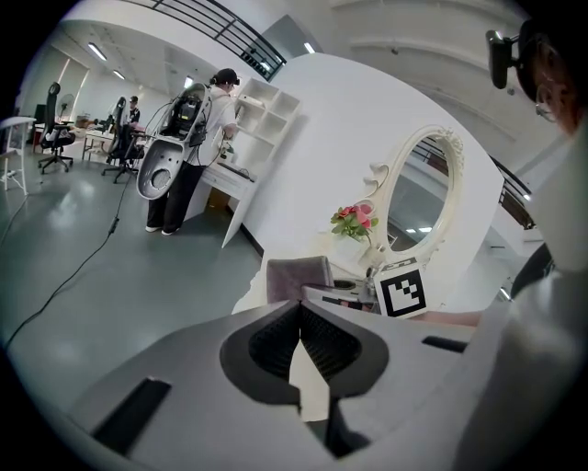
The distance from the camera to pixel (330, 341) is 66 mm.
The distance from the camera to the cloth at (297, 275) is 247 mm.
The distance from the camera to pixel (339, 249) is 355 mm.
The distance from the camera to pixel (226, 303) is 996 mm.
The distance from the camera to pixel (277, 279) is 265 mm.
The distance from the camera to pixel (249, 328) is 60 mm.
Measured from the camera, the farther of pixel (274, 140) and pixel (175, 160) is pixel (274, 140).
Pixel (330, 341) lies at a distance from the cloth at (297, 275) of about 183 mm.
